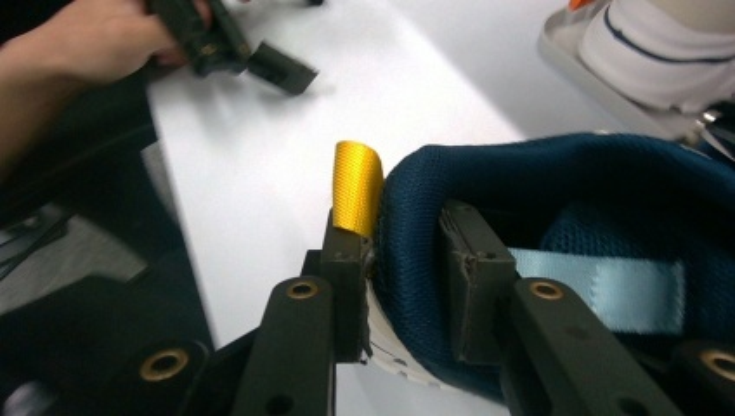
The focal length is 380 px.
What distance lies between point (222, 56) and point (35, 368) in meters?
0.24

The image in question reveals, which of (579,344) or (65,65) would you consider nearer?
(579,344)

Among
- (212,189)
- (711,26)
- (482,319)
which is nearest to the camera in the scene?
(482,319)

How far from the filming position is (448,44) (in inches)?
10.16

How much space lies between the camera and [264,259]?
0.668 feet

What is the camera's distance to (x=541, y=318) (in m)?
0.06

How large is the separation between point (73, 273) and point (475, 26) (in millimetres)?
1220

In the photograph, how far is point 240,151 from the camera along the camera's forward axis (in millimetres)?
243

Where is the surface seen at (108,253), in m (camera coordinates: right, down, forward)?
(-0.720, 0.129, 1.043)

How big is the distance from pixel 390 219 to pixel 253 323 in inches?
4.97

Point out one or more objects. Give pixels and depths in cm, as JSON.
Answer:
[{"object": "shoe", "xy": [659, 42], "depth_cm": 18.0}]

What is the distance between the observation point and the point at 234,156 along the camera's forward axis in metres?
0.24

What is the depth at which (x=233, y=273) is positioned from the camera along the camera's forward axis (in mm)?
203

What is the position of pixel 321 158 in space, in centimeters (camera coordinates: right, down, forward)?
(-2.8, -3.0, 23.0)

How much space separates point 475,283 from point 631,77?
0.18 metres

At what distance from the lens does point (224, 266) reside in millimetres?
205

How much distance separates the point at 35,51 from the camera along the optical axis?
24.4cm

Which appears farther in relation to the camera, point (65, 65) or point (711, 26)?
point (65, 65)
